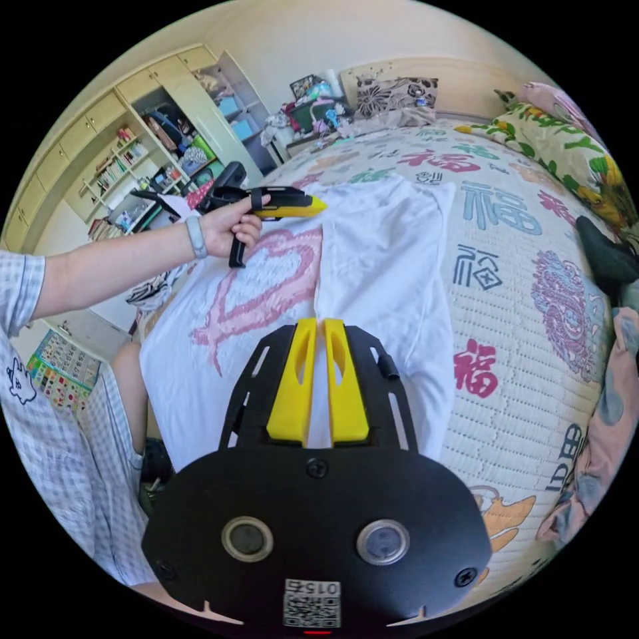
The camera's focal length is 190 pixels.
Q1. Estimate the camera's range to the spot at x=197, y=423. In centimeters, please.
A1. approx. 18.4 cm

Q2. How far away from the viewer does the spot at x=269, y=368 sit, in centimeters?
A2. approx. 8.2 cm

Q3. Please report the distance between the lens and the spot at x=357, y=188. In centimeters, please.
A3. approx. 28.3 cm

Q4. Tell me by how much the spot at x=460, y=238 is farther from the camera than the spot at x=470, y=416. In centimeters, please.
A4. approx. 6.8 cm

